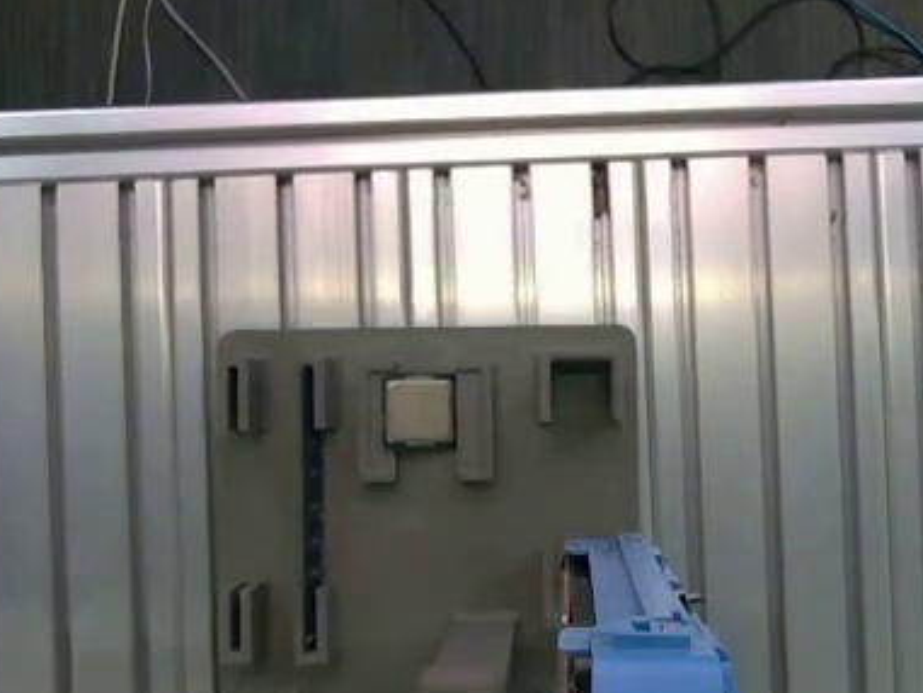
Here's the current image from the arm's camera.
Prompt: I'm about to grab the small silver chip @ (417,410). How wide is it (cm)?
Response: 3.3 cm.

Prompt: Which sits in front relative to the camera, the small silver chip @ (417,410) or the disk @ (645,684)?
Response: The disk.

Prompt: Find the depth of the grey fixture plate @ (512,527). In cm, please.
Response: 47.4 cm.

